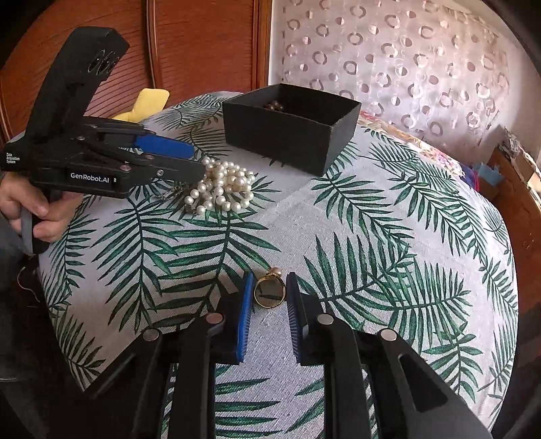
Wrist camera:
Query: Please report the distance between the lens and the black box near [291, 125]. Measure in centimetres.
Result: 17.5 centimeters
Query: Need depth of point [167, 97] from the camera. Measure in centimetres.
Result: 54.2 centimeters
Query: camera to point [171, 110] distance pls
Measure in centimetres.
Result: 34.8 centimeters
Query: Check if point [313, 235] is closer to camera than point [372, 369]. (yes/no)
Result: no
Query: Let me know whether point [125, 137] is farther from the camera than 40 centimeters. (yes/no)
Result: no
